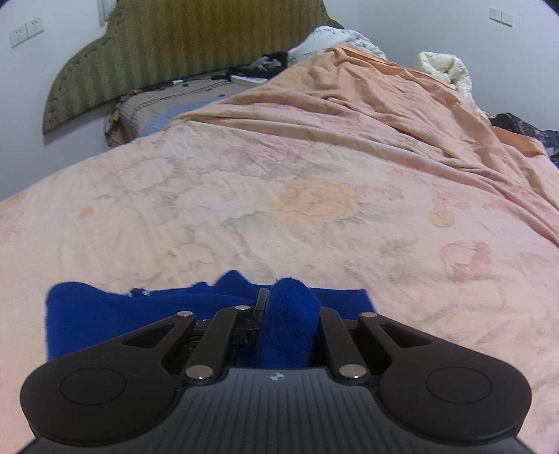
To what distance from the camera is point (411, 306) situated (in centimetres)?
18.8

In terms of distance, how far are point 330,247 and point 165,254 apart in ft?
0.512

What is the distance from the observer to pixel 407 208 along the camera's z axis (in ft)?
0.899

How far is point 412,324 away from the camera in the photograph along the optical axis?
0.176 m

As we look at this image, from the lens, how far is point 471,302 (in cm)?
18.1

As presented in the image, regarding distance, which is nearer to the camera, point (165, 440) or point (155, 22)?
point (165, 440)

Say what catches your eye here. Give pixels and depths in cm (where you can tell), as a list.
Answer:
- orange sheet (384, 104): 45.2 cm
- green padded headboard (175, 45): 96.4 cm
- pink floral bedspread (280, 195): 29.4 cm
- small blue knit garment (104, 314)

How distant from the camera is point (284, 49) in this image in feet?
4.461

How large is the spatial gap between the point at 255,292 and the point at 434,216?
0.725 feet

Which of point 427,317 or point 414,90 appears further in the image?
point 414,90

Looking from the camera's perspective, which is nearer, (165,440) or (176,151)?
(165,440)

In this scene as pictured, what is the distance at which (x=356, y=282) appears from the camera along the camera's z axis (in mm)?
209

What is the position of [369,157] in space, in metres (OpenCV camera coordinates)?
(0.141, -0.106, 0.354)

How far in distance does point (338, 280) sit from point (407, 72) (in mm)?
592

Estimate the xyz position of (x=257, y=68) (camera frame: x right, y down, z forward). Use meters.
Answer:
(-0.060, -0.646, 0.907)

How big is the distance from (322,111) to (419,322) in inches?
15.99

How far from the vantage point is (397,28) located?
1.344 meters

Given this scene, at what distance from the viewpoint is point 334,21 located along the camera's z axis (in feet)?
4.718
